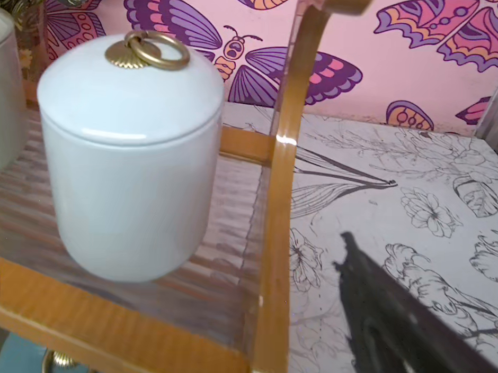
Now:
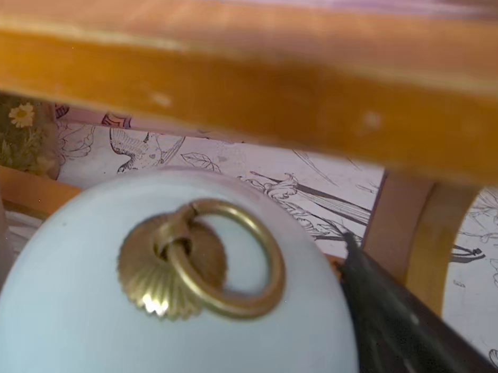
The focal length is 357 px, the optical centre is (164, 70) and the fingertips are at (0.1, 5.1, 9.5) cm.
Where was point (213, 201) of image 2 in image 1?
[154, 34]
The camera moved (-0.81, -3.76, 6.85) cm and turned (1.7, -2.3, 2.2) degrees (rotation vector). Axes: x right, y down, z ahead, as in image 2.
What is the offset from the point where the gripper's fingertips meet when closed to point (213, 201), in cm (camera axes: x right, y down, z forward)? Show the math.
Match in image 1: (154, 34)
Lens distortion: small
With the camera's turn undone = (154, 34) rotated by (-1.7, 2.3, -2.2) degrees = (167, 45)
Disparity in y = 45 - 201 = -156 px
Pixels from centre = 45 - 70 = -25 px
Depth = (focal length * move down - pixels from centre * move ahead) / disparity = (357 * (-3.76) - (-25) * 6.85) / (-156) = (-1342.32 - (-171.25)) / (-156) = -1171.07 / (-156) = 7.5 cm
Right of the camera ≈ 1.0 cm
Down from the camera ≈ 2.6 cm
From the fingertips = (right, down, depth) - fingertips = (1.0, 2.6, 7.5) - (0.1, 5.1, 9.5) = (0.9, -2.5, -2.0) cm
Between the fingers? no
